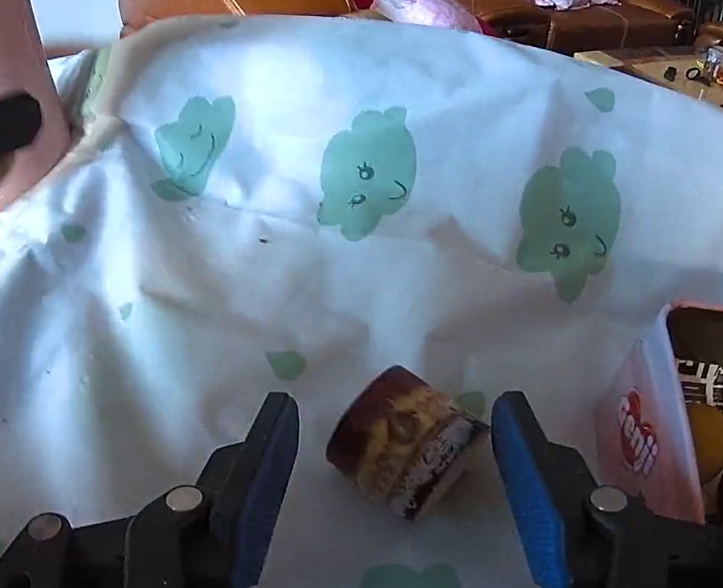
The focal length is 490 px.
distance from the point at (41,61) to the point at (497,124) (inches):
10.8
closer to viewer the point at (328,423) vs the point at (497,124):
point at (328,423)
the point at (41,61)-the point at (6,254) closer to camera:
point at (6,254)
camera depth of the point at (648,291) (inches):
6.8
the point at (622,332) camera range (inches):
6.7
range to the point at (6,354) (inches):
6.2
